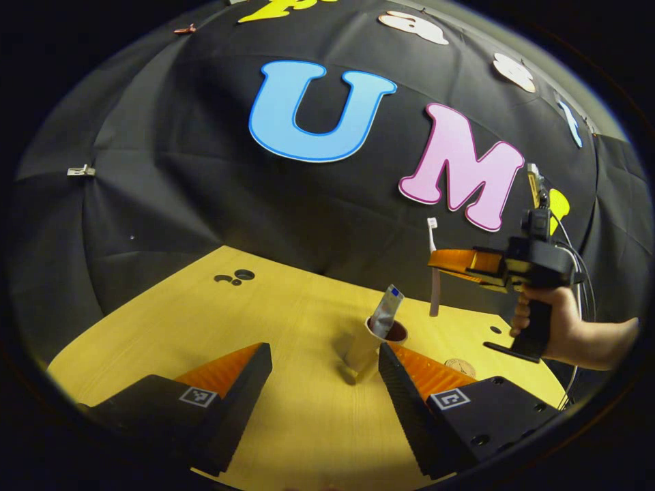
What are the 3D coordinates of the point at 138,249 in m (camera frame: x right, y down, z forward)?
(-0.593, 0.010, 0.497)

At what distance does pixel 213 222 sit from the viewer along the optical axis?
0.566m

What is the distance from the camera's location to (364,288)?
64.5 centimetres

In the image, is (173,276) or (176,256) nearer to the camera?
(173,276)

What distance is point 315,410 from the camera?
0.218 meters

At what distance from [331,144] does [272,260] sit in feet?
1.325

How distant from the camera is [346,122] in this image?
413 mm

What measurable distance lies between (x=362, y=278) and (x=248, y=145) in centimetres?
51.3

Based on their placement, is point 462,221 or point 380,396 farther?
point 462,221

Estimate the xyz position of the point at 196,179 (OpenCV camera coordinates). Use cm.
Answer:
(-34.8, -20.2, 48.1)

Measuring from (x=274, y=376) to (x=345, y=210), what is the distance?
432 millimetres

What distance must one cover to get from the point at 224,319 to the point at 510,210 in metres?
0.806

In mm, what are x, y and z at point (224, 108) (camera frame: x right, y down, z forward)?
(-249, -377, 385)

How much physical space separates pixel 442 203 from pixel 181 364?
66.1cm

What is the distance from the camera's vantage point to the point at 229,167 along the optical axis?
1.558 ft

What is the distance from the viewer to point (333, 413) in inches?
8.58

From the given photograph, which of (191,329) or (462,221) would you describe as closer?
(191,329)

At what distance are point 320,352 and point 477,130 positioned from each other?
27.32 inches

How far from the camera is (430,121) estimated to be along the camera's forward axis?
15.90 inches

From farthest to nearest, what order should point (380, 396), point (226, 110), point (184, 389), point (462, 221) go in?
1. point (462, 221)
2. point (226, 110)
3. point (380, 396)
4. point (184, 389)

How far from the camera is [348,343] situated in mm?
387

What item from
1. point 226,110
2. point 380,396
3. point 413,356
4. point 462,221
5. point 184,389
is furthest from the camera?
point 462,221

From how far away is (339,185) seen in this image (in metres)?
0.497
